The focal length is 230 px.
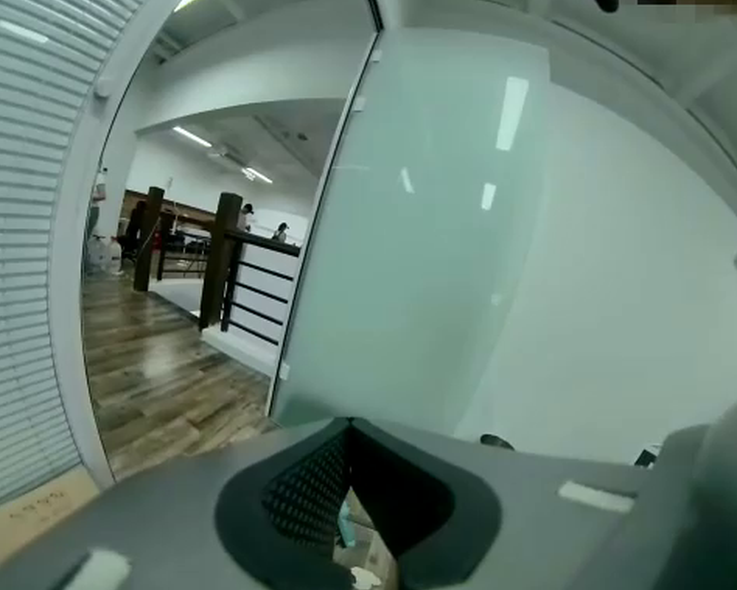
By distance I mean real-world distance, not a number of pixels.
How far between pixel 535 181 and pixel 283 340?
4.381ft

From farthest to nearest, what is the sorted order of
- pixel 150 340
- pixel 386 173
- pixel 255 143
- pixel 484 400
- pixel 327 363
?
pixel 255 143 > pixel 150 340 > pixel 484 400 > pixel 327 363 > pixel 386 173

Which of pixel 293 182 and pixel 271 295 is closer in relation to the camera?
pixel 271 295

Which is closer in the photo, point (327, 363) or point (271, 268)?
point (327, 363)

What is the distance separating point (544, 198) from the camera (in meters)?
0.790

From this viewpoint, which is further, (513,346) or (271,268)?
(271,268)

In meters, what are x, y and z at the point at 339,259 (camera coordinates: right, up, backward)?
(-0.127, 0.160, -1.027)

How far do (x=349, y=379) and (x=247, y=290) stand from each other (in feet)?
4.045

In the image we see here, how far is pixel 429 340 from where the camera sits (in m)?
0.924

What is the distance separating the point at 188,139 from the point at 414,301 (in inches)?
253.77

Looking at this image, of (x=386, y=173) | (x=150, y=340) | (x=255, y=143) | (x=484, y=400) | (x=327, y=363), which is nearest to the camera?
(x=386, y=173)

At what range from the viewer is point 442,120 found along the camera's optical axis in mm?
875

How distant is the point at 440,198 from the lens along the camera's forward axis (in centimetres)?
89.9

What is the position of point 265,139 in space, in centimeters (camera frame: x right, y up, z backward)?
(-200.7, 315.2, -394.5)

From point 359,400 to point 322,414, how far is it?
226 millimetres

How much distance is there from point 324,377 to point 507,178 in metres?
1.178

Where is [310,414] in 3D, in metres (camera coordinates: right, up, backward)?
(-0.292, -0.615, -1.089)

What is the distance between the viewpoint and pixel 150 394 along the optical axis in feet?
2.966

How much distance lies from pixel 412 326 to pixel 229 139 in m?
5.703

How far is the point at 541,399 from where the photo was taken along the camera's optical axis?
3.647ft

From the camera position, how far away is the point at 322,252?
1.049 meters

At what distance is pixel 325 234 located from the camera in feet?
3.419

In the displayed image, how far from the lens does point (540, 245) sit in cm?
101.3
